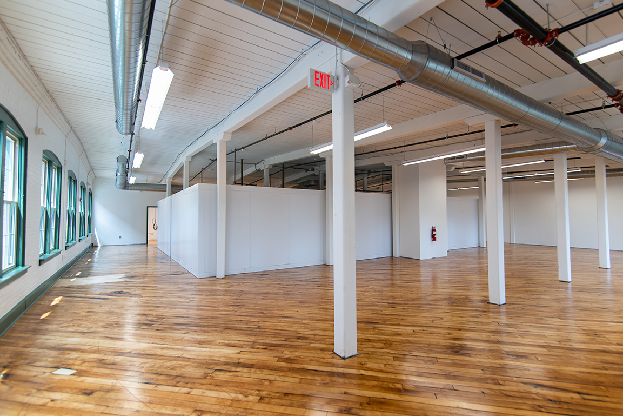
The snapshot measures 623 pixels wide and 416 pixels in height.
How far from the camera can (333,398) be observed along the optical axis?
237 cm

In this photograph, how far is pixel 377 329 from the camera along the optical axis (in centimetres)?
386

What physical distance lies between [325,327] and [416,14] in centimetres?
370

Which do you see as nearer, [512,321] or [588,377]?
[588,377]

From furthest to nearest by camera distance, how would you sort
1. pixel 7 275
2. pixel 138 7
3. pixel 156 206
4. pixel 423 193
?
pixel 156 206
pixel 423 193
pixel 7 275
pixel 138 7

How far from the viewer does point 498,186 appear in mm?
5033

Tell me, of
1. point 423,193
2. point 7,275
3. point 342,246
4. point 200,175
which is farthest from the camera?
point 200,175

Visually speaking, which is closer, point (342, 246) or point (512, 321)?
point (342, 246)

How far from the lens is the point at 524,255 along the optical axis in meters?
11.2

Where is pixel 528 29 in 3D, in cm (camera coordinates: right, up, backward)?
(209, 172, -285)

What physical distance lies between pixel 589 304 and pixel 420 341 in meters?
3.81

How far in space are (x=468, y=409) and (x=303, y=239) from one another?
22.2ft

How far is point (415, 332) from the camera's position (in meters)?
3.75

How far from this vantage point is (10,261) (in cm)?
441

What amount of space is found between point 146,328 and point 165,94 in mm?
3019

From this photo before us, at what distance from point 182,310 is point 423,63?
4710mm

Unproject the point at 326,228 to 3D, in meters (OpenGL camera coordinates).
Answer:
(0.45, -0.61, -9.04)

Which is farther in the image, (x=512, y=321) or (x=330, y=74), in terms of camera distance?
(x=512, y=321)

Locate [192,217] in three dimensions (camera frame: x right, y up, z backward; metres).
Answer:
(-3.14, -0.24, -7.81)

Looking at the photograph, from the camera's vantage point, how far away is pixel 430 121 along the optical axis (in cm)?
627

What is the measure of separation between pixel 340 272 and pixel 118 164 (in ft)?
36.3

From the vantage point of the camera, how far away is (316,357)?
308 cm

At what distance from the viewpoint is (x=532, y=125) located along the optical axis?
4411 millimetres
